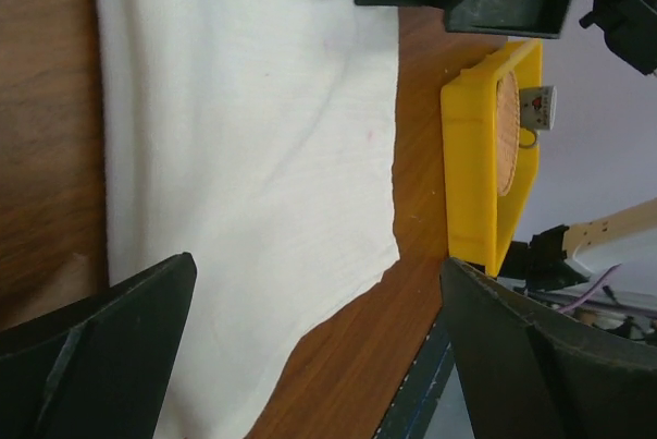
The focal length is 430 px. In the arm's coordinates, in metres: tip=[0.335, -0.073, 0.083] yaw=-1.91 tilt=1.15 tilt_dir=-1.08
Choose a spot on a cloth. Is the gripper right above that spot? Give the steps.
Cloth: at (250, 82)
Going straight down, the gripper lands at: (180, 240)
Offset right in the picture ≈ 0.047 m
Offset up in the picture ≈ 0.076 m
Picture right, in the arm's axes = (cos(yaw), sin(yaw)) = (cos(-1.91), sin(-1.91)) = (-0.333, -0.943)
Picture up, in the arm's axes = (-sin(yaw), cos(yaw)) = (0.943, -0.333)
Move = offset right × picture right + offset up × picture up = 0.047 × (-0.333, -0.943) + 0.076 × (0.943, -0.333) = (0.056, -0.070) m
New position = tip + move = (0.335, -0.073) + (0.056, -0.070) = (0.391, -0.143) m
Distance to move = √(0.056² + (-0.070)²) = 0.090 m
Lined up (within 0.02 m)? 0.090 ≥ 0.02, so no
